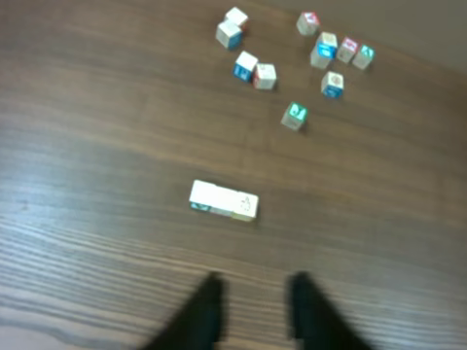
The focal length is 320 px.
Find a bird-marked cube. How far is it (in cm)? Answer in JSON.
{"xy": [246, 62], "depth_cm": 52.7}
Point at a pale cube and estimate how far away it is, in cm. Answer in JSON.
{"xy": [229, 33], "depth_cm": 54.1}
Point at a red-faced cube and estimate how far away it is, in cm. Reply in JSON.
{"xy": [348, 49], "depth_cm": 61.3}
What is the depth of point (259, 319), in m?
0.41
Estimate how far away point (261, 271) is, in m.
0.43
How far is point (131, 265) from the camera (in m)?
0.39
